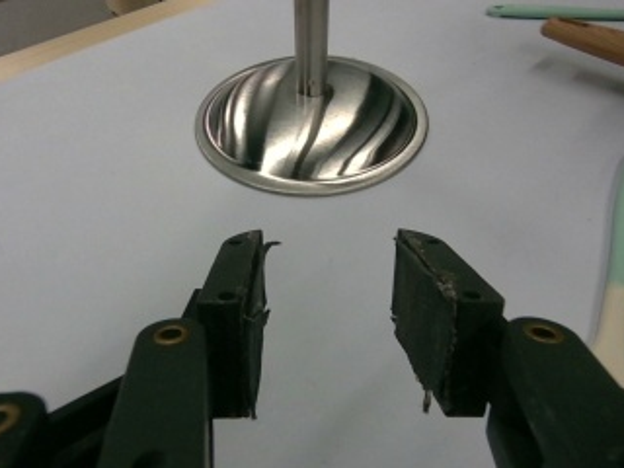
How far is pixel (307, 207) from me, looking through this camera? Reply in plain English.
Along the camera's viewing axis, pixel (307, 207) is 22.3 cm out.
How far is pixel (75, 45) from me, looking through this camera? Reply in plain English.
Along the camera's viewing axis, pixel (75, 45) is 37.3 cm out.
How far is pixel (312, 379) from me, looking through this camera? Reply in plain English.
Along the camera's viewing axis, pixel (312, 379) is 16.4 cm out.
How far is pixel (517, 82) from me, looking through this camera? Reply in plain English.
Along the camera's viewing axis, pixel (517, 82) is 30.4 cm out.
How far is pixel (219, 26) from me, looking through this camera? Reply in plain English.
Along the camera's viewing axis, pixel (219, 26) is 35.9 cm out.
